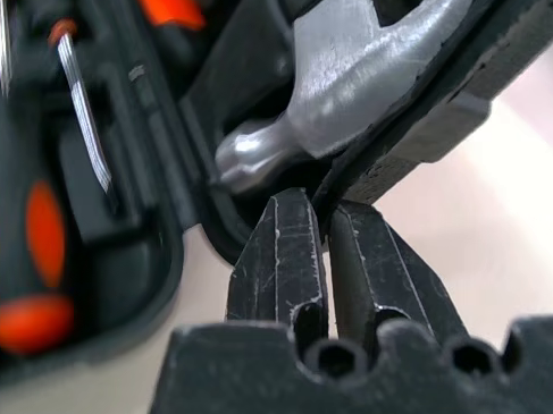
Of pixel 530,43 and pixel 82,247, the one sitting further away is pixel 82,247.
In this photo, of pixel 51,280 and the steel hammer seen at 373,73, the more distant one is pixel 51,280.
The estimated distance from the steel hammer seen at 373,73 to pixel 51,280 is 0.106 m.
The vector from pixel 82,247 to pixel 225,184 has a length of 0.052 m.
